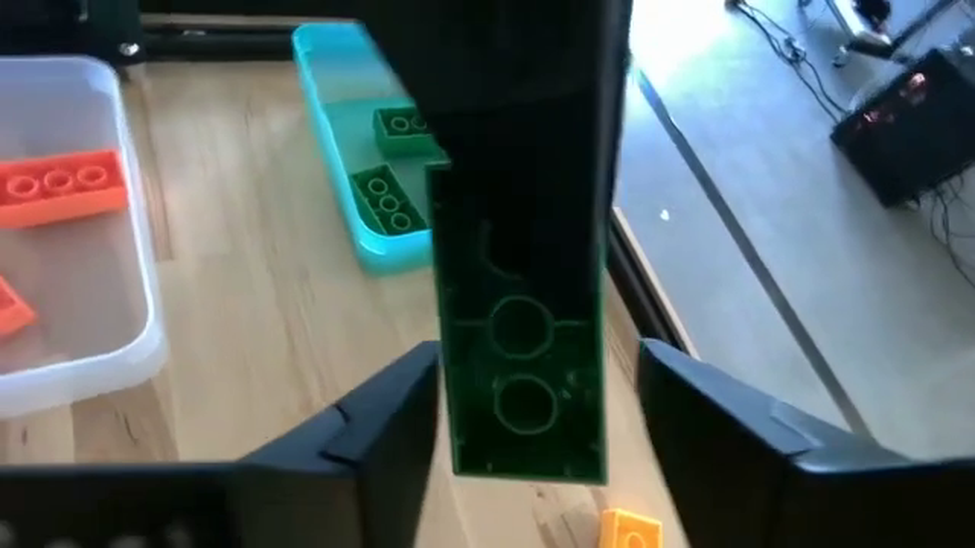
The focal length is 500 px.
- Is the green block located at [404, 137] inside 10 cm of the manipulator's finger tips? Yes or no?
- no
